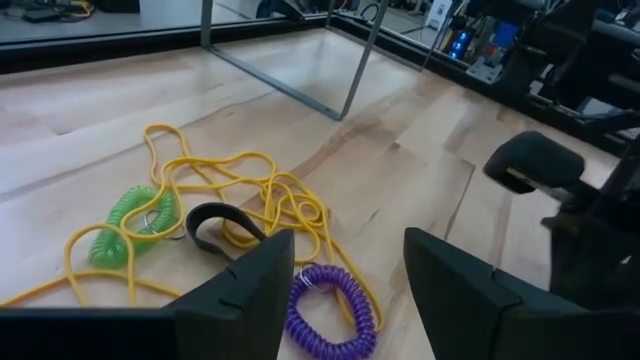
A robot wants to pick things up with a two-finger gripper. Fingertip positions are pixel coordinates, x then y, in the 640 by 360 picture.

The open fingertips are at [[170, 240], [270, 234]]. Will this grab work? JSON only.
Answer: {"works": true}

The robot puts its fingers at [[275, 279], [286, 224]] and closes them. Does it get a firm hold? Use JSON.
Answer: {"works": false, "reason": "misses"}

